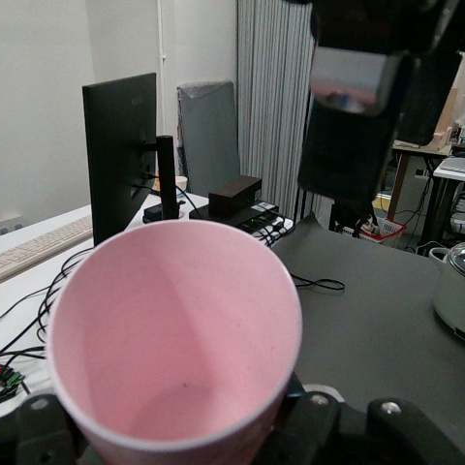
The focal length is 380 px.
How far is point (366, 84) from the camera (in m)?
0.138
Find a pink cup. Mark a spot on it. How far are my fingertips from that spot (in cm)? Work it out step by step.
Where the fingertips would meet: pixel (188, 378), depth ≈ 16.4 cm
Pink cup: pixel (175, 326), depth ≈ 16.2 cm
Ahead = object depth − fingertip depth = 16.2 − 16.4 = -0.2 cm
Right of the fingertips ≈ -0.5 cm
Down from the fingertips ≈ -2.3 cm
Total distance = √(ahead² + right² + down²) = √((-0.2)² + (-0.5)² + (-2.3)²) = 2.4 cm
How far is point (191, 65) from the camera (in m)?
2.152
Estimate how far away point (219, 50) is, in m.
2.299
